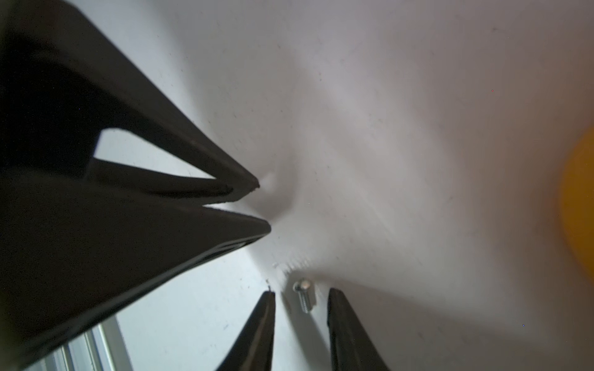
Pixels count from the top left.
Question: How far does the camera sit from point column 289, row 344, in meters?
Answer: Estimated at 0.098 m.

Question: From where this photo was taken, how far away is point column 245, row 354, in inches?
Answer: 2.5 in, roughly.

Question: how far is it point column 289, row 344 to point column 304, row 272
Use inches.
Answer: Somewhere around 1.3 in.

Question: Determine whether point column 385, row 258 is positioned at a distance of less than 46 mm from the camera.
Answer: Nope

